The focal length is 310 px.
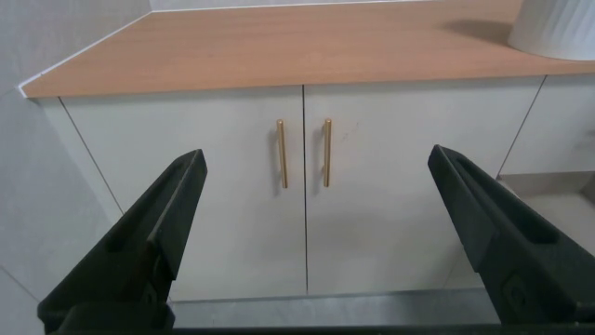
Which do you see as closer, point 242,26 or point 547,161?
point 547,161

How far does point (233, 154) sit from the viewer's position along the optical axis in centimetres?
56.4

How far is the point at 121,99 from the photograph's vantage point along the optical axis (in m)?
0.485

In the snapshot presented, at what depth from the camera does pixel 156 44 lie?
63.8 cm

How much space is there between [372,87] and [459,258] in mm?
588

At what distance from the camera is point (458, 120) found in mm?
538

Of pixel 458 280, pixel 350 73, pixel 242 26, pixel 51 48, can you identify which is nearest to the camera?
pixel 350 73

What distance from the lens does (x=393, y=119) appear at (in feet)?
1.744

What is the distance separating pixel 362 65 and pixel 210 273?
2.109ft

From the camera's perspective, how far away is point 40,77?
19.64 inches

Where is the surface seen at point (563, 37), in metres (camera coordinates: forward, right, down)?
(0.461, 0.413, -0.207)

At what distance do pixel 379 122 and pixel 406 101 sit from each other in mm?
55

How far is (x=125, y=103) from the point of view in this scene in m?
0.490

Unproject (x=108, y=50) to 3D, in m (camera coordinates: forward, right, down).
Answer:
(0.609, -0.381, -0.246)

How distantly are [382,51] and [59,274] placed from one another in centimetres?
69.7

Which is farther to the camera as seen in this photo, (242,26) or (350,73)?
(242,26)

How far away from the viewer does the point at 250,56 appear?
54.7cm

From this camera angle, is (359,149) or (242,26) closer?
(359,149)

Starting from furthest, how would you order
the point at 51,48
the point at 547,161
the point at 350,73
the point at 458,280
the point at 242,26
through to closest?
the point at 458,280 > the point at 242,26 > the point at 547,161 > the point at 51,48 > the point at 350,73

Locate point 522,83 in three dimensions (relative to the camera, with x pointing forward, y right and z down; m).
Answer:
(0.496, 0.376, -0.147)

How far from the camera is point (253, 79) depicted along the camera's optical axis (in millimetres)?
467

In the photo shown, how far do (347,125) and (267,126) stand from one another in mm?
140

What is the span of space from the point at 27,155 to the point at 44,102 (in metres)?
0.089
